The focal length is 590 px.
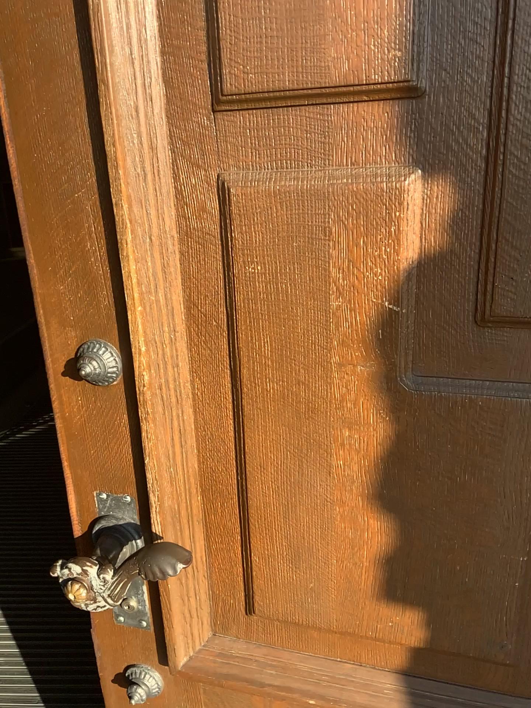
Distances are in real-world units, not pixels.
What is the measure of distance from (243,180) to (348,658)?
0.63 meters

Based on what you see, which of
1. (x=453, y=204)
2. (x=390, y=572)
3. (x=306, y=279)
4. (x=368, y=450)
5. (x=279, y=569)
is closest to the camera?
(x=453, y=204)

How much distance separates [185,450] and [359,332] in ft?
0.93

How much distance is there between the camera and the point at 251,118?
1.94ft

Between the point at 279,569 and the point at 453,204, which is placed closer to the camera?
the point at 453,204

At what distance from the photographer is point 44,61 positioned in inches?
24.4

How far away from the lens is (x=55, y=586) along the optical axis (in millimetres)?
2117

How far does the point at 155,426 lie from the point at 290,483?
7.0 inches

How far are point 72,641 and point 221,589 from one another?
1.32 metres

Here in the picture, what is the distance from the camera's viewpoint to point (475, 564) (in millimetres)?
669

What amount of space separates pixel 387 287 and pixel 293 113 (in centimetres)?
20

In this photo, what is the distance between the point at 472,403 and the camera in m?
0.61

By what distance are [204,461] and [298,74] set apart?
18.1 inches

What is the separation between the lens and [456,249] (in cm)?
58

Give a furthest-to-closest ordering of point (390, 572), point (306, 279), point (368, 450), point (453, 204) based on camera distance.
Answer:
point (390, 572) > point (368, 450) > point (306, 279) > point (453, 204)

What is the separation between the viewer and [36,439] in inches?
124

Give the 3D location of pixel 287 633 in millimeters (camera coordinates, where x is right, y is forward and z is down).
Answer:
(31, 793, 387)

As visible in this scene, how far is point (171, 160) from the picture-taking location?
24.6 inches

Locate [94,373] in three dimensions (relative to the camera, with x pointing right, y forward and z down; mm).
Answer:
(-210, 727, 34)

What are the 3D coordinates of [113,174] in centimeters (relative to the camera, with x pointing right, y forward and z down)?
(-16, 62, -18)

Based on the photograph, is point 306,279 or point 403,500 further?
point 403,500

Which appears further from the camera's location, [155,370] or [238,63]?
[155,370]

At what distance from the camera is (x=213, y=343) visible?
0.69 metres
